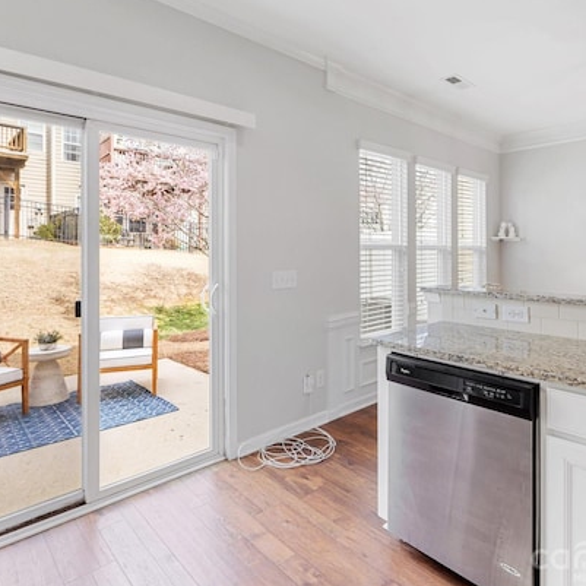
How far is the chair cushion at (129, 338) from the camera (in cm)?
245.1
